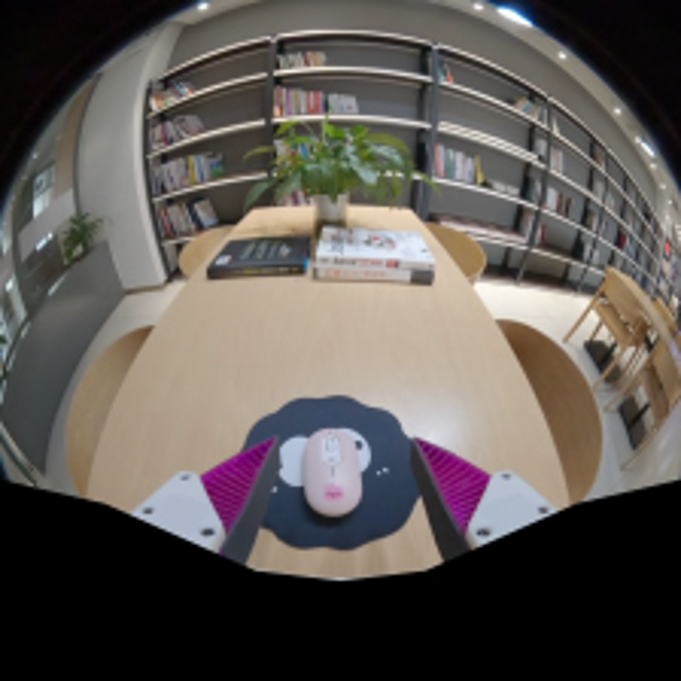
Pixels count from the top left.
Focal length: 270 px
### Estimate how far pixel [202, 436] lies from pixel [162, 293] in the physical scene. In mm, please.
roughly 2321 mm

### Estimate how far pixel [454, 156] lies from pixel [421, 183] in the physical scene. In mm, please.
roughly 379 mm

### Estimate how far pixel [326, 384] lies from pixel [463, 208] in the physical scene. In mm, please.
roughly 2351 mm

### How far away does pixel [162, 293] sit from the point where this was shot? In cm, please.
roughly 201.7 cm

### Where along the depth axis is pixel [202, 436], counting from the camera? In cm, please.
roughly 29.8 cm

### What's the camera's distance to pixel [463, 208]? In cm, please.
roughly 200.9 cm

